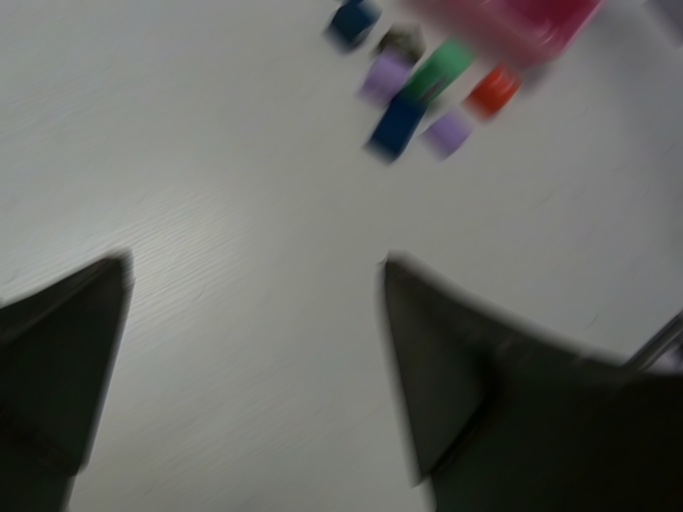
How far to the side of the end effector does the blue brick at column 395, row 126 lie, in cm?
right 11
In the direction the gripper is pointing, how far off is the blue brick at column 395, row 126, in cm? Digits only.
25
